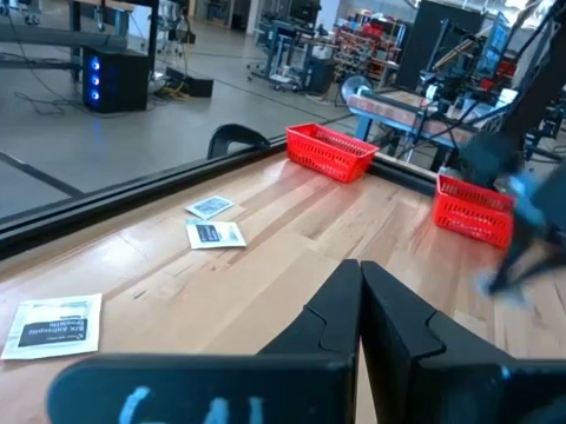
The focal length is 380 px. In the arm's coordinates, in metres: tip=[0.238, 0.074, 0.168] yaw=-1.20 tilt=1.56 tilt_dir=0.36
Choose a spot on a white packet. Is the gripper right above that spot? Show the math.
White packet: at (56, 324)
Going straight down, the gripper lands: below the image
Offset right in the image: about -0.166 m
Offset up in the image: about 0.122 m
Image right, in the arm's axes = (cos(yaw), sin(yaw)) = (cos(-1.20), sin(-1.20)) = (0.362, -0.932)
Image up, in the arm's axes = (-sin(yaw), cos(yaw)) = (0.932, 0.362)
Move = offset right * image right + offset up * image up = -0.166 * (0.362, -0.932) + 0.122 * (0.932, 0.362) = (0.054, 0.199) m
Target = tip + move = (0.238, 0.074) + (0.054, 0.199) = (0.292, 0.273) m
Length of the move = sqrt(0.054^2 + 0.199^2) = 0.206 m
Lined up (within 0.02 m)? 0.206 >= 0.02, so no
